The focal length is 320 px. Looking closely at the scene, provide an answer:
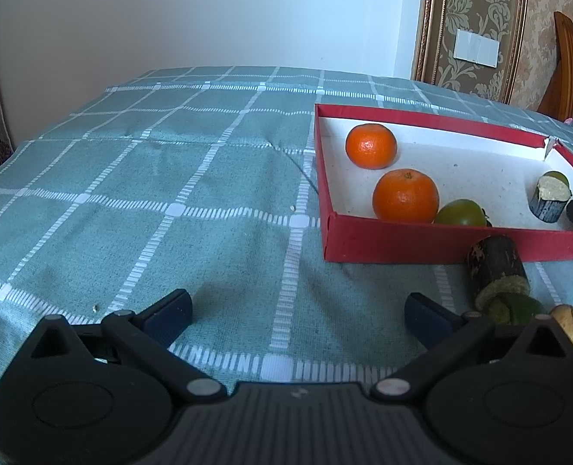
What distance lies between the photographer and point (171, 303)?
0.122 meters

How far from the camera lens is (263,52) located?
73.9 cm

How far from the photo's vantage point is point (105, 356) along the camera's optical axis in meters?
0.088

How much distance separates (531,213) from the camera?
0.227m

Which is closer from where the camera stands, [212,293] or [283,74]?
[212,293]

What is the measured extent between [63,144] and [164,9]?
554mm

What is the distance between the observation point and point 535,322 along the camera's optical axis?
2.94 inches

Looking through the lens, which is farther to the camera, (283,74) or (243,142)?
(283,74)

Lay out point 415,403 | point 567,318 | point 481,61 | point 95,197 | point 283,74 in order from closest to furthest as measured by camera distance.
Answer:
point 415,403 < point 567,318 < point 95,197 < point 283,74 < point 481,61

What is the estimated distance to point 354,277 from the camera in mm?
174

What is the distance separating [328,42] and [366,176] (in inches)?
26.12

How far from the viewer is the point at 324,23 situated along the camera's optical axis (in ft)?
2.314

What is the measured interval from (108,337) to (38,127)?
39.64 inches

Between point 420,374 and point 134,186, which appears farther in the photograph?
point 134,186

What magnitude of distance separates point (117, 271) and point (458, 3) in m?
0.943

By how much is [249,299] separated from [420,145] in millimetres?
247

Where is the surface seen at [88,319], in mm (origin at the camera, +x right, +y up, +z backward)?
(-103, -46, -141)

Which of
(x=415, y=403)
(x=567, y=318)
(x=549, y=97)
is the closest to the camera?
(x=415, y=403)

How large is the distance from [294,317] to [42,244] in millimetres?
180

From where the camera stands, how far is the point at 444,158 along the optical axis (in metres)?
0.289

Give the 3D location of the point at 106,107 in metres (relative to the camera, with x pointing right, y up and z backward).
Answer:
(-0.269, 0.181, -0.401)

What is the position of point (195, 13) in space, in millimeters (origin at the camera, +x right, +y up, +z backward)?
(-232, 539, -645)

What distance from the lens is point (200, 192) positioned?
0.766ft
